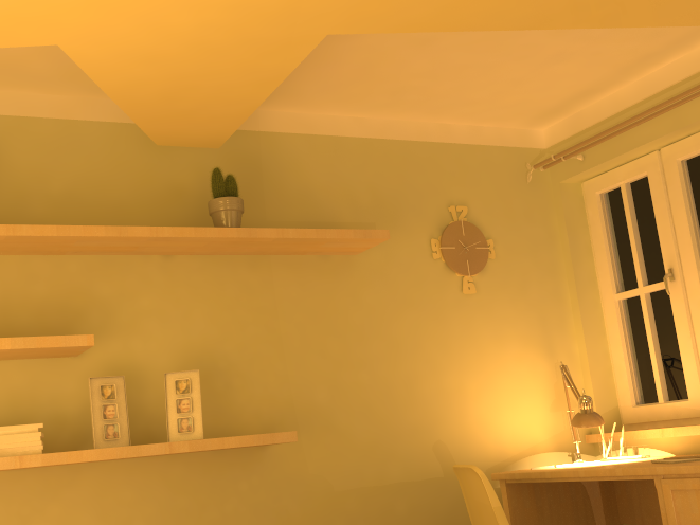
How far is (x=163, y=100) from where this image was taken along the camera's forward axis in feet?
10.8

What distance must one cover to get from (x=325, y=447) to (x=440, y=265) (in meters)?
1.05

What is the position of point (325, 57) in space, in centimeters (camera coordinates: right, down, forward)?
(-10, -81, 370)

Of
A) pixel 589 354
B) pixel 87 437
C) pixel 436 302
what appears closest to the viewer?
pixel 87 437

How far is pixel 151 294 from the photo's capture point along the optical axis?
374 centimetres

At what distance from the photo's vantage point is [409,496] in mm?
4087

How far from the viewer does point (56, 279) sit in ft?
11.7

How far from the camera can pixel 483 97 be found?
4.36 metres

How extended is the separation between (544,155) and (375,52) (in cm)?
153

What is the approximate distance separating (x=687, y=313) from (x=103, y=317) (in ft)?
8.41

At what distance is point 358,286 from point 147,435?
3.81 ft

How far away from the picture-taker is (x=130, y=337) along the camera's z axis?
366 centimetres

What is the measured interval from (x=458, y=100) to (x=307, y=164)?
2.50 feet

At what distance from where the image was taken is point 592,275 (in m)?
4.80

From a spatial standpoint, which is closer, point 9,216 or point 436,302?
point 9,216

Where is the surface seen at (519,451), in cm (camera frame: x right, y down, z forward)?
(78, 88, 442)

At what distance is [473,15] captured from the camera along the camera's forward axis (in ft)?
9.57

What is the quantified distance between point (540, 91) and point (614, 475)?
1783 mm

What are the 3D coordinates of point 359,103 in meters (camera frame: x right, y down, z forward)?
(0.04, -0.72, 4.23)

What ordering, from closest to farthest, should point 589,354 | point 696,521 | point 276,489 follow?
point 696,521 → point 276,489 → point 589,354

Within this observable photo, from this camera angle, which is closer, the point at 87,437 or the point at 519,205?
the point at 87,437

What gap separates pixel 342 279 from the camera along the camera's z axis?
4.18 m

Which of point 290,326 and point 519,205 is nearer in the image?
point 290,326
